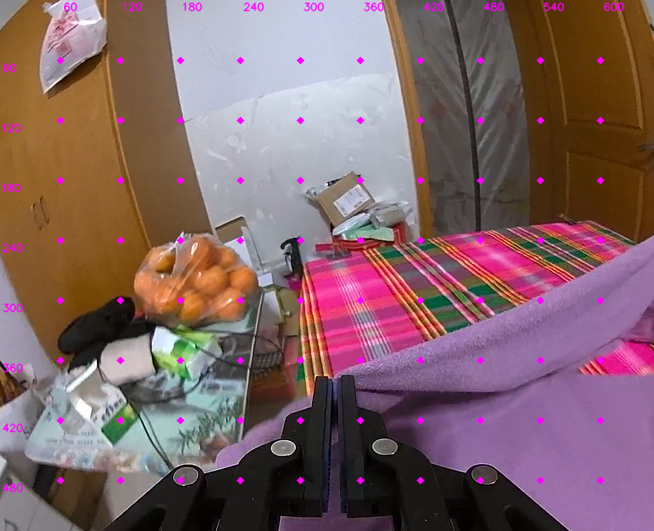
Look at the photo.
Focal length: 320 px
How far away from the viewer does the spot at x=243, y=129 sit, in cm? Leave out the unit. 125.8
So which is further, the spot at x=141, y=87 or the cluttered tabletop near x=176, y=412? spot at x=141, y=87
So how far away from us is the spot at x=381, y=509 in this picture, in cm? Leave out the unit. 5.7
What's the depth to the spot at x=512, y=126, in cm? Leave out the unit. 149.8
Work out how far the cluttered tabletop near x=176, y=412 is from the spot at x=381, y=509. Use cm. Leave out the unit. 54.4
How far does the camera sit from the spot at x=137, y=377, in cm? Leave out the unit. 56.5
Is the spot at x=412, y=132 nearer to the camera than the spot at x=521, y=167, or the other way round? spot at x=412, y=132
